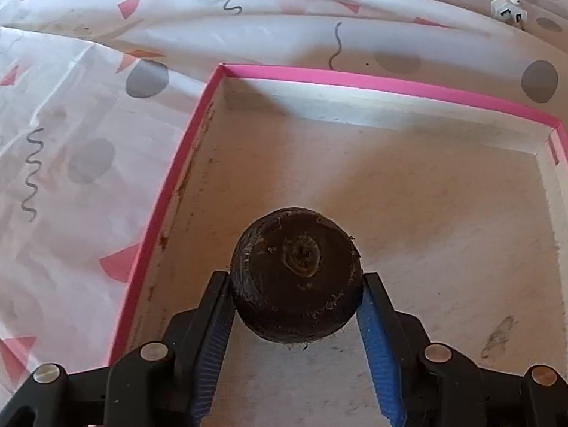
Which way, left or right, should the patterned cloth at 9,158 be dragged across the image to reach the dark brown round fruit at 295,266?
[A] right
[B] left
A
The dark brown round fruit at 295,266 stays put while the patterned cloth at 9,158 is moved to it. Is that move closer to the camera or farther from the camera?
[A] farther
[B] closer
B
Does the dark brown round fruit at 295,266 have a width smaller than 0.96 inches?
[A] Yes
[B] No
B
